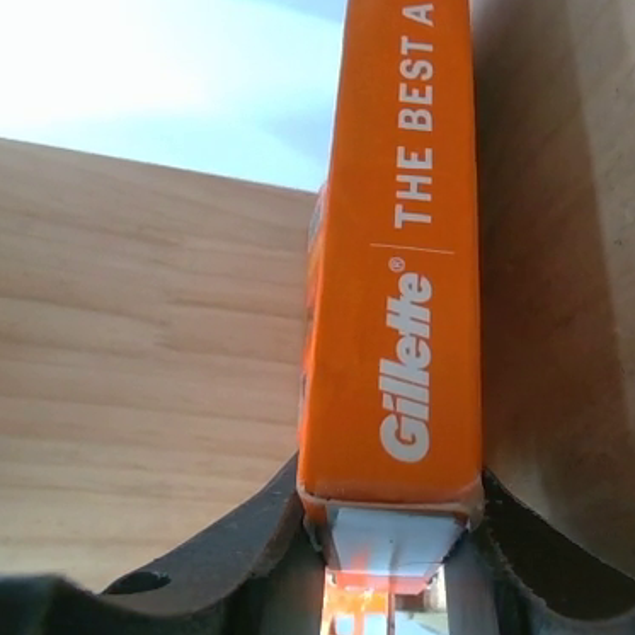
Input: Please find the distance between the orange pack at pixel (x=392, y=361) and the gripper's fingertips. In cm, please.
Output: 6.0
